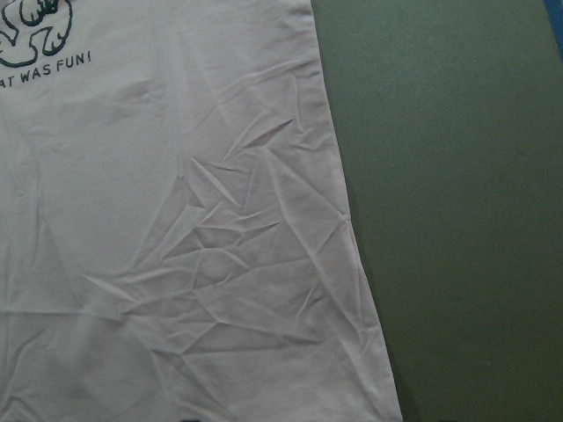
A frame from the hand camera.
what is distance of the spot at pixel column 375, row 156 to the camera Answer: approx. 27.2 centimetres
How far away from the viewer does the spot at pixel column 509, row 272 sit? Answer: approx. 24.0 centimetres
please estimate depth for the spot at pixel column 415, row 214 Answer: approx. 25.8 centimetres
